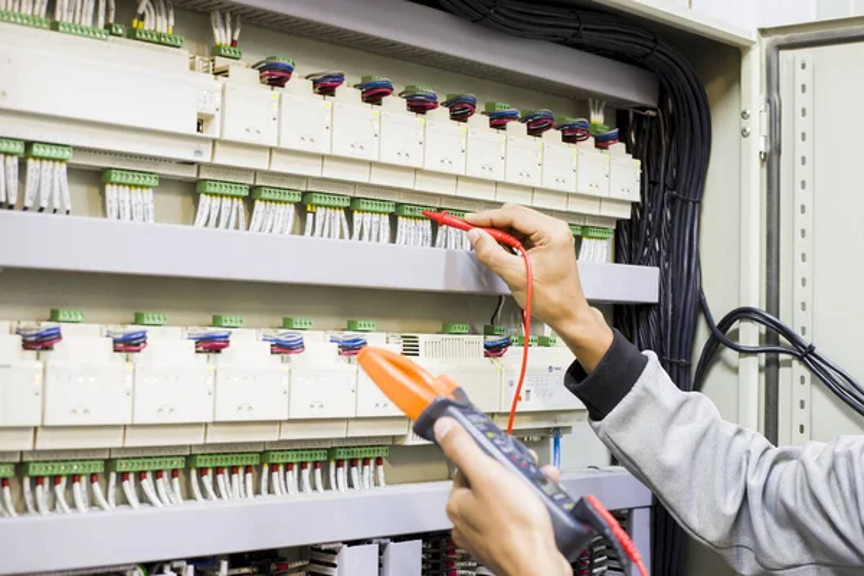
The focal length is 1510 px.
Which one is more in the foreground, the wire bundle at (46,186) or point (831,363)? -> The wire bundle at (46,186).
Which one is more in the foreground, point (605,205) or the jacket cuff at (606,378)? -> The jacket cuff at (606,378).
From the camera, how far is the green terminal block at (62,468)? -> Around 5.2 feet.
